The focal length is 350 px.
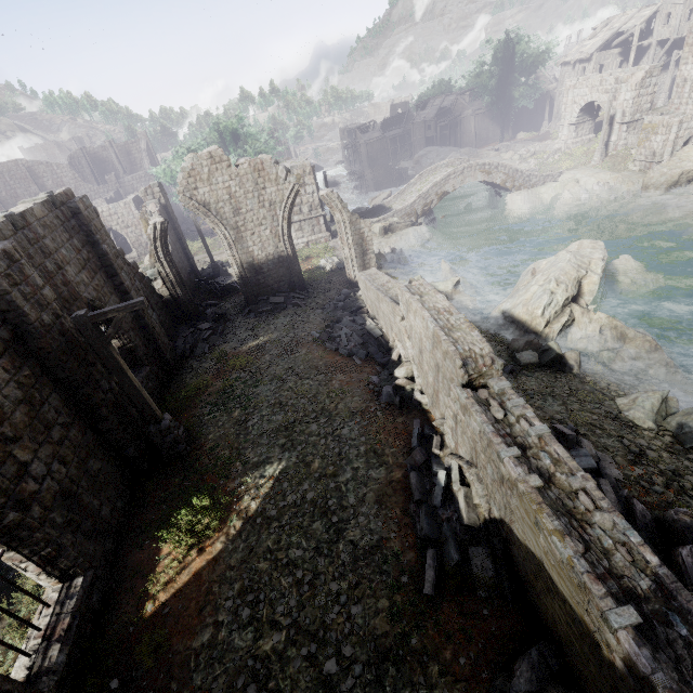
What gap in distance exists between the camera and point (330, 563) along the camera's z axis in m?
6.67

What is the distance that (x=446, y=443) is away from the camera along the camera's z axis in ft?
26.7

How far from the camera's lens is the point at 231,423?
36.0ft

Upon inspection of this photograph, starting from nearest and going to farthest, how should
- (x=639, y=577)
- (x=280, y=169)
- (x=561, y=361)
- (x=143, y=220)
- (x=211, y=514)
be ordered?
(x=639, y=577)
(x=211, y=514)
(x=561, y=361)
(x=280, y=169)
(x=143, y=220)

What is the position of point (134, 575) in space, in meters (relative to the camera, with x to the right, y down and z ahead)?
(-4.51, 4.88, 7.38)

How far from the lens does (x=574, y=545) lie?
12.9 ft

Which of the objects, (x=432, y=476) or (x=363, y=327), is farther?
(x=363, y=327)

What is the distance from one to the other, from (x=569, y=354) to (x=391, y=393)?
22.0 feet

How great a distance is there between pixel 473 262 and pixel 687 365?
14.8 metres

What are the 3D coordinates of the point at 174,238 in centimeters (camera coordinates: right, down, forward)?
(-1193, -749, 2408)

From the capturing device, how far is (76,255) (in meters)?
10.6

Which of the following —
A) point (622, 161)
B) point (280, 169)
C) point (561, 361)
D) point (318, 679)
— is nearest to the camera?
point (318, 679)

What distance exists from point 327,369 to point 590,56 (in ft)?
168

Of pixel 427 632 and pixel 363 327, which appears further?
pixel 363 327

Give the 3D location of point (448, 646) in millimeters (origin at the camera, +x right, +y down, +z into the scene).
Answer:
(1548, 4546, 5242)

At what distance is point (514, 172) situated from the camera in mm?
32219

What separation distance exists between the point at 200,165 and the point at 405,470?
15.2 meters

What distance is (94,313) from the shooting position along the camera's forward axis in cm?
789

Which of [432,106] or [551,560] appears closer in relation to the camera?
[551,560]

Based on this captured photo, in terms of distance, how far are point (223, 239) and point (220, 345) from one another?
533cm

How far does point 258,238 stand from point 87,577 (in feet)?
47.9

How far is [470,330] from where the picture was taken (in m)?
7.60

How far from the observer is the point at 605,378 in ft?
37.5
